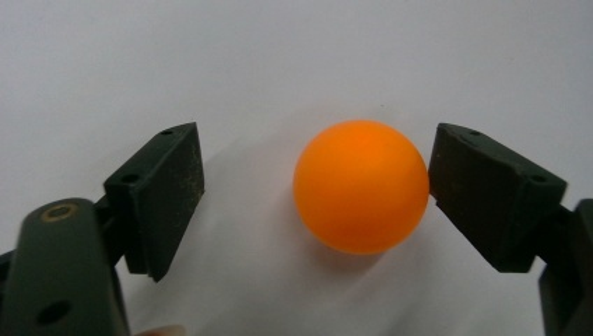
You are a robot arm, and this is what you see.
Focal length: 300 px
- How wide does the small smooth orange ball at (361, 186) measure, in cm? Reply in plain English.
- Measured across, the small smooth orange ball at (361, 186) comes to 3.8 cm.
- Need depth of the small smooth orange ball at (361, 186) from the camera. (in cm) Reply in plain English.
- Along the camera's viewing axis, the small smooth orange ball at (361, 186) is 7.7 cm out.
